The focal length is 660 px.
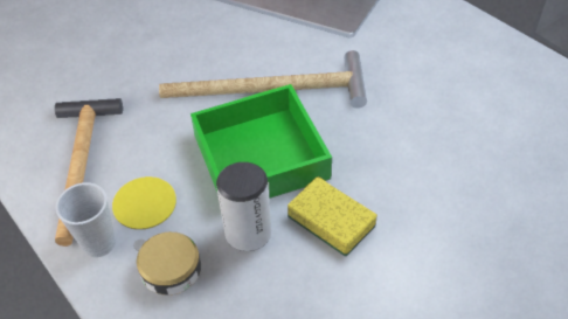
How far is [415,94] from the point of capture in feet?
3.638

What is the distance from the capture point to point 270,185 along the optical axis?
3.133 ft

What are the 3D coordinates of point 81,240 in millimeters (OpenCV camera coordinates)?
(-275, 109, 875)

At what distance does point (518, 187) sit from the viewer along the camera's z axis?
0.978 m

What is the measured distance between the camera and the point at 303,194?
0.945 meters

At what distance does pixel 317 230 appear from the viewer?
91.7 cm

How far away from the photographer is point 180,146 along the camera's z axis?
3.446 feet

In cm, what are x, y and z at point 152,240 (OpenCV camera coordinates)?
(-18.0, 11.0, 89.2)

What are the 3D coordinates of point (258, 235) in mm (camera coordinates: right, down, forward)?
(-34, 103, 892)

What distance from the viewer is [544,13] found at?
207.6cm

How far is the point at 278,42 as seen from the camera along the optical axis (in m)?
1.206

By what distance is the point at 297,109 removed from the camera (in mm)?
1042

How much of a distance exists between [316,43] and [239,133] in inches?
9.83

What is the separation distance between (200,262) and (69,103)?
1.275ft

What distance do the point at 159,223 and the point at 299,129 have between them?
10.74 inches
